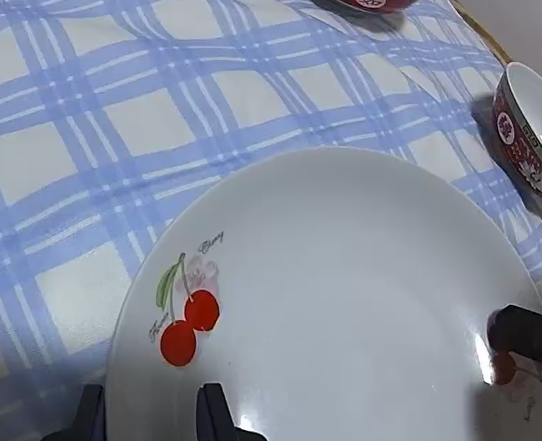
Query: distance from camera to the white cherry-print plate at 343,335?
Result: From the viewpoint of this photo, the white cherry-print plate at 343,335 is 15.3 cm away.
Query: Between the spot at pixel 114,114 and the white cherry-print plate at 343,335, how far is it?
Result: The distance from the white cherry-print plate at 343,335 to the spot at pixel 114,114 is 12.1 cm.
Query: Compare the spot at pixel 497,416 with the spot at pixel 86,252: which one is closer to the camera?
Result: Of the spot at pixel 497,416 and the spot at pixel 86,252, the lower depth value goes to the spot at pixel 86,252.
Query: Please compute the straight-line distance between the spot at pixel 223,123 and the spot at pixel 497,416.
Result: The spot at pixel 223,123 and the spot at pixel 497,416 sit about 17.6 cm from each other.
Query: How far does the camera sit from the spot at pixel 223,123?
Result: The spot at pixel 223,123 is at a depth of 17.8 cm.
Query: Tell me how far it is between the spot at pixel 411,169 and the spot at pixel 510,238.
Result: A string stretched from the spot at pixel 411,169 to the spot at pixel 510,238 would measure 11.5 cm.
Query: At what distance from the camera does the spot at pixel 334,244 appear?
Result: From the viewpoint of this photo, the spot at pixel 334,244 is 16.2 cm away.
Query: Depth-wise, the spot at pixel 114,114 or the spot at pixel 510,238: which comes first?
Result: Between the spot at pixel 510,238 and the spot at pixel 114,114, the nearer to the camera turns out to be the spot at pixel 114,114.
